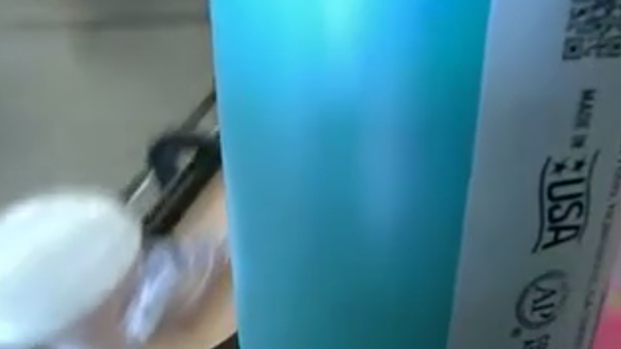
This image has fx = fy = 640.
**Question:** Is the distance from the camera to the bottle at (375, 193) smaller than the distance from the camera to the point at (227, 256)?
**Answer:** yep

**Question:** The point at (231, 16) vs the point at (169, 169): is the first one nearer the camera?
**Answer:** yep

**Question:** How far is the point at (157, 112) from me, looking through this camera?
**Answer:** 2723 mm

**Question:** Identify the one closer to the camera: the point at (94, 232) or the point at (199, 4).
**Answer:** the point at (94, 232)

